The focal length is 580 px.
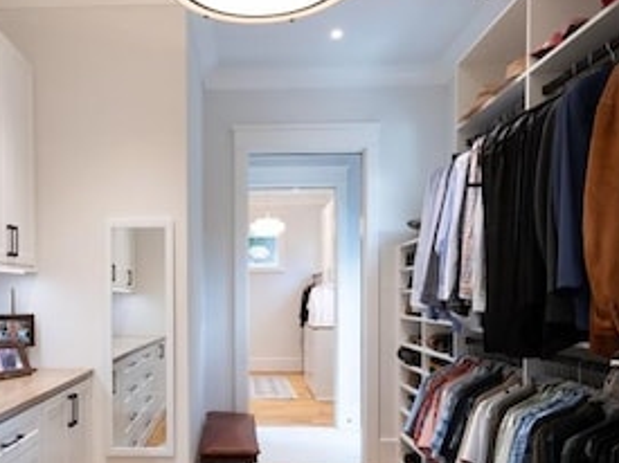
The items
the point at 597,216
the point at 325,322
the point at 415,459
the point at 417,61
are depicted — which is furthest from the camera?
the point at 325,322

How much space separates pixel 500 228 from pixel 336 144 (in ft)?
8.22

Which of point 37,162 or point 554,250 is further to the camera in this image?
point 37,162

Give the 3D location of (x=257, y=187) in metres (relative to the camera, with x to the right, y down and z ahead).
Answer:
(-0.58, -0.42, 6.01)

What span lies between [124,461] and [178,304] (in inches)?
35.5

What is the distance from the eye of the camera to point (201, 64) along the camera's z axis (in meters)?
4.02

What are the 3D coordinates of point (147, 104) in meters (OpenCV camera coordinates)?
(-0.89, -0.67, 3.09)

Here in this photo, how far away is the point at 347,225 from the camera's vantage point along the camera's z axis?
585 cm

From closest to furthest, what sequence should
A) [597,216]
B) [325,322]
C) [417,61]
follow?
[597,216] < [417,61] < [325,322]

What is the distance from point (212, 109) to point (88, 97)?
1.51 meters

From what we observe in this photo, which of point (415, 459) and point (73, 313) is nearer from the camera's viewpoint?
point (73, 313)

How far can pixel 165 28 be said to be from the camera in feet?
10.4

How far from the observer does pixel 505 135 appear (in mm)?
2290

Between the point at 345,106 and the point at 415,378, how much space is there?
6.86 ft

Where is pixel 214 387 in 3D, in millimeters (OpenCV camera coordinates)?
(-738, 1195, 4218)

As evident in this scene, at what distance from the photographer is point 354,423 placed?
18.0 feet

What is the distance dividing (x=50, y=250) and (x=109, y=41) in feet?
3.83

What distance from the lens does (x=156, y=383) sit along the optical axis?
2955mm

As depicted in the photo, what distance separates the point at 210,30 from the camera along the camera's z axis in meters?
3.83

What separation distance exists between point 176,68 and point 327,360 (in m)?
4.76

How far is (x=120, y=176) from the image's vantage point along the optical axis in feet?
9.98

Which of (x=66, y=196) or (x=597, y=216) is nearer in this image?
(x=597, y=216)

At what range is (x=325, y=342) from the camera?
23.7ft
